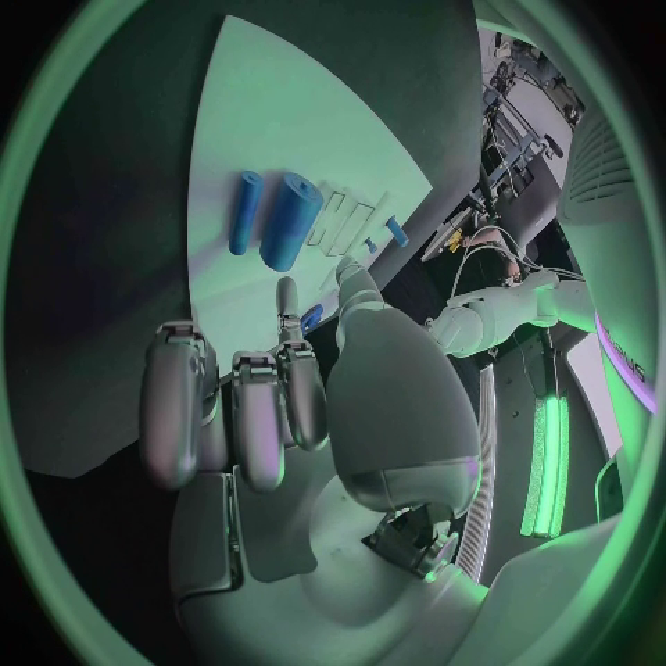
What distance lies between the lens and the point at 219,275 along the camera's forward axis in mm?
149

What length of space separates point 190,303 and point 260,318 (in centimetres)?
12.5

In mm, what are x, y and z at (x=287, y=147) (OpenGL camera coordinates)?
(-27, 100, -101)

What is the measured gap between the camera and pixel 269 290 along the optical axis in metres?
0.228

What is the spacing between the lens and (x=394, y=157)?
0.552ft

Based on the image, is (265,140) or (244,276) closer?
(265,140)

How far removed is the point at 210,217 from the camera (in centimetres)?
10.2

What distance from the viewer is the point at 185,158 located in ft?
0.217

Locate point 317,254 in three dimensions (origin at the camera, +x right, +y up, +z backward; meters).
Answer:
(-0.014, 0.082, -0.237)

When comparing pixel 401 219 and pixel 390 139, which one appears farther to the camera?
pixel 401 219

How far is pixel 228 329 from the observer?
22.7 centimetres

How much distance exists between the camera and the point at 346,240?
21.7cm

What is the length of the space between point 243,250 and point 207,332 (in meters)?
0.115

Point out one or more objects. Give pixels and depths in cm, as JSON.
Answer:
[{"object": "thin blue cylinder", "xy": [244, 211], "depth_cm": 10.3}]

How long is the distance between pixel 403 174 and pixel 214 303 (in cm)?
26.3

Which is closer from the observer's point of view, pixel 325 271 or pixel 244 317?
pixel 244 317

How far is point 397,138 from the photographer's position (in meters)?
0.146

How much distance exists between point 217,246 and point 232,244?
0.017m
